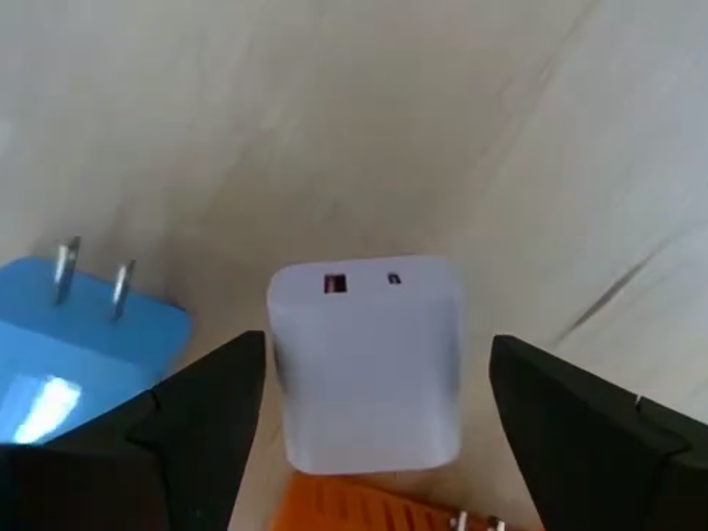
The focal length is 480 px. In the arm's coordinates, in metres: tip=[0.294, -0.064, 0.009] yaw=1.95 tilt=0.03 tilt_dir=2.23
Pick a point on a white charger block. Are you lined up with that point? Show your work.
White charger block: pixel (365, 362)
Going straight down, the gripper lands at: (376, 353)
Offset right in the picture ~ -0.004 m
Offset up in the picture ~ 0.004 m
Picture right, in the arm's axes = (cos(yaw), sin(yaw)) = (cos(1.95), sin(1.95)) = (-0.370, 0.929)
Picture up, in the arm's axes = (-sin(yaw), cos(yaw)) = (-0.929, -0.370)
Move = offset right * picture right + offset up * picture up = -0.004 * (-0.370, 0.929) + 0.004 * (-0.929, -0.370) = (-0.002, -0.005) m
New position = tip + move = (0.294, -0.064) + (-0.002, -0.005) = (0.292, -0.069) m
Length of the move = sqrt((-0.002)**2 + (-0.005)**2) = 0.005 m
Lined up (within 0.02 m)? 0.005 < 0.02, so yes
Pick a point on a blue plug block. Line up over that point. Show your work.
Blue plug block: pixel (55, 354)
Going straight down, the gripper lands at: (376, 353)
Offset right in the picture ~ -0.066 m
Offset up in the picture ~ 0.006 m
Picture right, in the arm's axes = (cos(yaw), sin(yaw)) = (cos(1.95), sin(1.95)) = (-0.370, 0.929)
Picture up, in the arm's axes = (-sin(yaw), cos(yaw)) = (-0.929, -0.370)
Move = offset right * picture right + offset up * picture up = -0.066 * (-0.370, 0.929) + 0.006 * (-0.929, -0.370) = (0.019, -0.064) m
New position = tip + move = (0.294, -0.064) + (0.019, -0.064) = (0.313, -0.128) m
Length of the move = sqrt(0.019**2 + (-0.064)**2) = 0.067 m
Already lined up (within 0.02 m)? 0.067 >= 0.02, so no
